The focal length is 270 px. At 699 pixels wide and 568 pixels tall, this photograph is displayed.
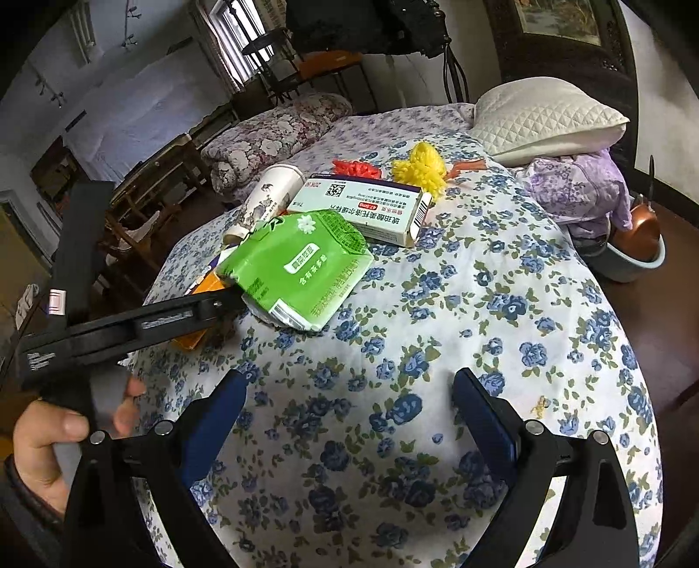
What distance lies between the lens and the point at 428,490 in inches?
3.54

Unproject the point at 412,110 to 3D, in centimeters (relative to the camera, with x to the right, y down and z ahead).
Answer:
(27.1, -82.4, 95.4)

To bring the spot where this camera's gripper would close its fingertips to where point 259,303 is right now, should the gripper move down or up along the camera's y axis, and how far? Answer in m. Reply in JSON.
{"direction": "up", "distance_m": 0.034}

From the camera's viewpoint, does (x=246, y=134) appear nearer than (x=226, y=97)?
Yes

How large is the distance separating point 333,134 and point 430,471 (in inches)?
55.83

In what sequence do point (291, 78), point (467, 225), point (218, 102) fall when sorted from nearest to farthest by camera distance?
point (467, 225) → point (291, 78) → point (218, 102)

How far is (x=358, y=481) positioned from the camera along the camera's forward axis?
103 millimetres

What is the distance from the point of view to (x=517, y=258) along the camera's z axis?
5.67 inches

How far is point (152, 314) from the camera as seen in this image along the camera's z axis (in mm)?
108

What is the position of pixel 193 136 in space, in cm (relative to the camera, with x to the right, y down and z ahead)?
(-186.2, -190.1, 236.1)

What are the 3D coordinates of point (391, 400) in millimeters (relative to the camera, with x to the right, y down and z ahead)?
(20, 50, 123)

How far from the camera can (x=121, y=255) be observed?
3.333ft

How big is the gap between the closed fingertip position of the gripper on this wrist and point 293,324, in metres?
0.044

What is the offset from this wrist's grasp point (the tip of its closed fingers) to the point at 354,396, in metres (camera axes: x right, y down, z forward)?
(0.001, 0.014, 0.002)

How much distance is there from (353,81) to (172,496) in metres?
1.927

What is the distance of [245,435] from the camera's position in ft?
0.447

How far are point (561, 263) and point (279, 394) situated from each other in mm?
189

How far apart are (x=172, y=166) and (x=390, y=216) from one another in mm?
1968

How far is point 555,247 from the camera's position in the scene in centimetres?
13.7

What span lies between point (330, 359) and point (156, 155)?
1.990m

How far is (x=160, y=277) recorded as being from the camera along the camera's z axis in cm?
33.4

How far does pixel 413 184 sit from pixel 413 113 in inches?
40.85

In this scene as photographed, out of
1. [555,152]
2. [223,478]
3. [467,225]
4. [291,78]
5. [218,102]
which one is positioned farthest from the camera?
[218,102]

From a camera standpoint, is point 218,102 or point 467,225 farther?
point 218,102

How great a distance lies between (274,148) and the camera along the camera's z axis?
1.073 metres

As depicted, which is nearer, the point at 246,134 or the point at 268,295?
the point at 268,295

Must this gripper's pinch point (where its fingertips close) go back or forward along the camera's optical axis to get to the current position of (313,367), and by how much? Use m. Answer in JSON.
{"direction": "forward", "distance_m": 0.021}
